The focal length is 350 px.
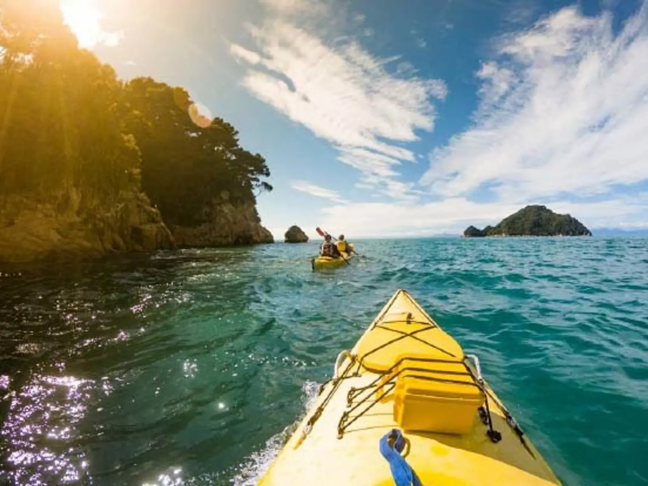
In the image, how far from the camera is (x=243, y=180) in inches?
2284

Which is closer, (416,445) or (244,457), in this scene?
(416,445)

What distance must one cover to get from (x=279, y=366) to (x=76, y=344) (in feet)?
14.4

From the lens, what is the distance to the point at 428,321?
492 cm

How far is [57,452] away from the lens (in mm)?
3901

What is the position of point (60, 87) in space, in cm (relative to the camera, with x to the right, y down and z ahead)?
(-1818, -1069, 2405)

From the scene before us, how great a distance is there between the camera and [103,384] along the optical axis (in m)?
5.57

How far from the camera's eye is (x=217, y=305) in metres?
11.2

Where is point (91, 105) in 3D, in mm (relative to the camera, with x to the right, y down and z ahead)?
(-17524, -10382, 26272)

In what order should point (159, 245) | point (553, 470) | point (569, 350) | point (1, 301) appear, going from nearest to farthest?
point (553, 470) < point (569, 350) < point (1, 301) < point (159, 245)

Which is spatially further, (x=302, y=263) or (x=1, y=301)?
(x=302, y=263)

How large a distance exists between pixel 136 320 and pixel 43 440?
5345 millimetres

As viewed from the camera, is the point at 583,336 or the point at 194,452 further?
the point at 583,336

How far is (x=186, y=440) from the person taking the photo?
13.9 feet

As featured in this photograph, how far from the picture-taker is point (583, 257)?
1038 inches

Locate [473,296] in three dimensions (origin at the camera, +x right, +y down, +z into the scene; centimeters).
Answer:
(530, 192, 1246)

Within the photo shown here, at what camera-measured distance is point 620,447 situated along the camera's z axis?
4.12 meters

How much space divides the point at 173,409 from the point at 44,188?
84.3 ft

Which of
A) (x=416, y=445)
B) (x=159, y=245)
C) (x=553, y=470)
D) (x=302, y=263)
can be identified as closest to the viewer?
(x=416, y=445)

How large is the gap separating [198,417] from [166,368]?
1.90 meters

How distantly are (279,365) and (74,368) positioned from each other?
141 inches

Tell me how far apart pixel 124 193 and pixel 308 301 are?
25.1 metres

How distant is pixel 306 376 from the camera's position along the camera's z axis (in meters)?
6.36
